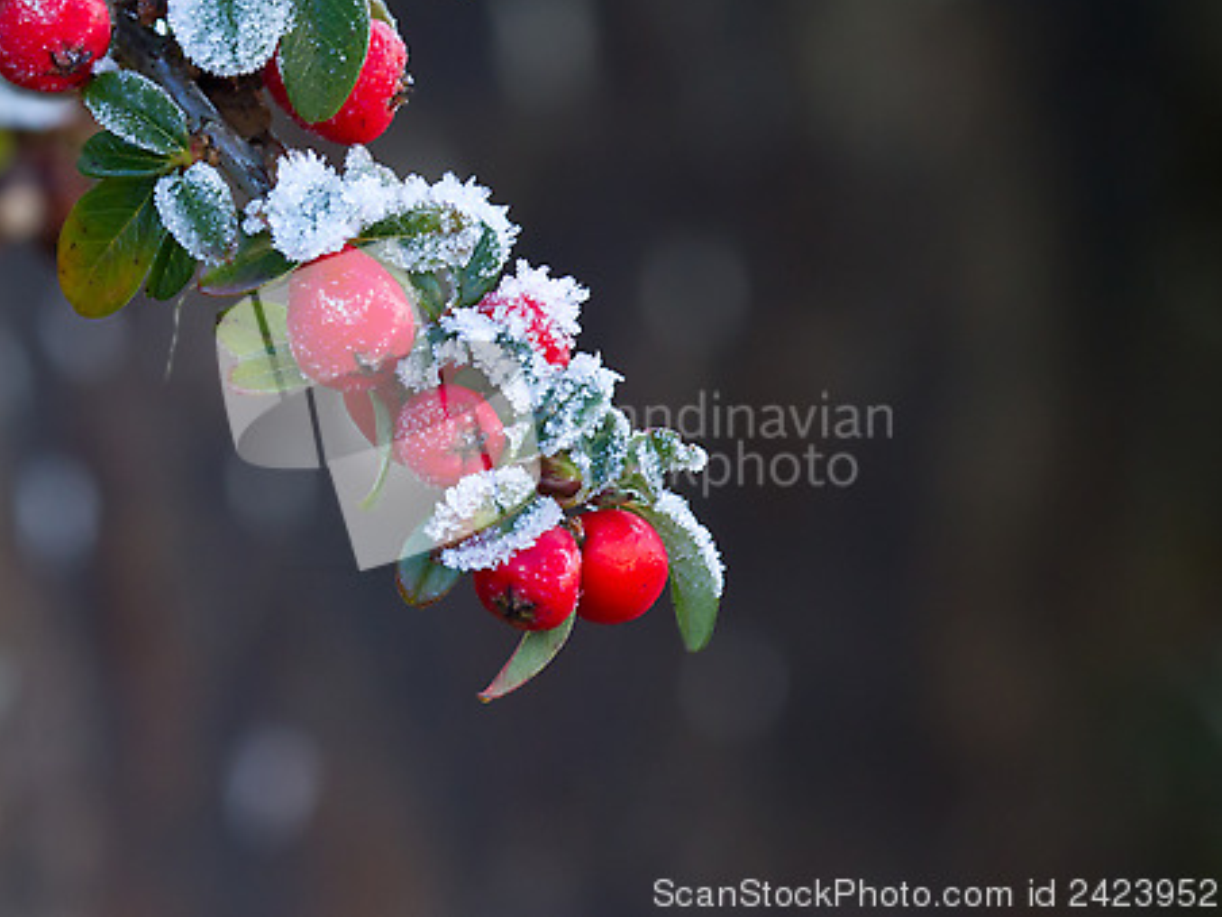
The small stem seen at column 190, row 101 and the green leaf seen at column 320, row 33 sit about 9 millimeters from each other.
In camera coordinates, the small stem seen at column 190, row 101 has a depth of 116 millimeters.
